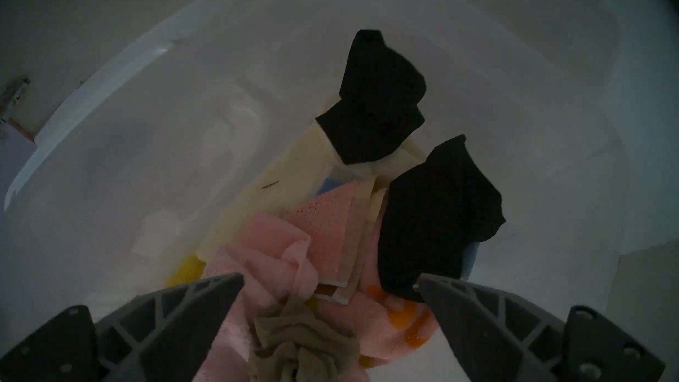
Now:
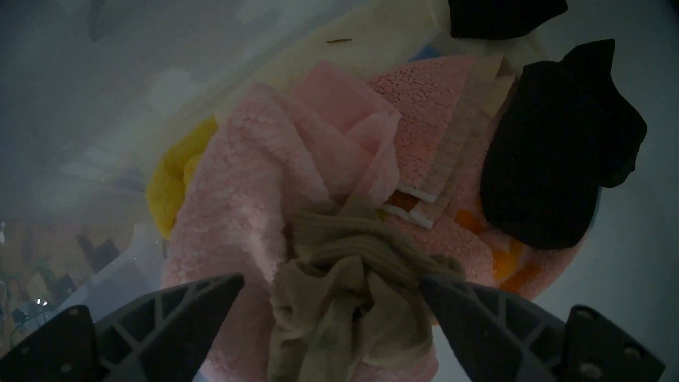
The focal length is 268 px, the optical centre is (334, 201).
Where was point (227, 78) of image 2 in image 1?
[199, 215]
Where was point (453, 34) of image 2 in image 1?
[345, 163]
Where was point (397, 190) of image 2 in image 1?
[320, 284]
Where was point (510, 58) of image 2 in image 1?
[388, 169]
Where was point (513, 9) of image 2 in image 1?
[380, 139]
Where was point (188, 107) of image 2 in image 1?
[174, 241]
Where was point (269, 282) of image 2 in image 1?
[247, 362]
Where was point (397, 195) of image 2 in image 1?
[321, 287]
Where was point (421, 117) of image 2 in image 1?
[327, 234]
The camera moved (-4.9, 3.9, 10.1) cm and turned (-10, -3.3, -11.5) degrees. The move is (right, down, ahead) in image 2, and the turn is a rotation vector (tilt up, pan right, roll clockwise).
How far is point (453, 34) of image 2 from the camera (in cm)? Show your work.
Match in image 1: (345, 163)
Lens distortion: too large to triangulate
Estimated depth ≈ 19.0 cm
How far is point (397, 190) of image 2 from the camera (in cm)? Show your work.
Match in image 1: (320, 284)
Lens distortion: small
Without the rotation = (320, 284) rotated by (10, 3.3, 11.5) degrees = (325, 232)
Disparity in x = 325 − 397 = -72 px
Pixels from centre = 325 − 334 = -9 px
Depth = (focal length × move right − pixels from centre × move ahead) / disparity = (268 × (-4.9) − (-9) × 10.1) / (-72) = (-1313.2 − (-90.9)) / (-72) = -1222.3 / (-72) = 17.0 cm
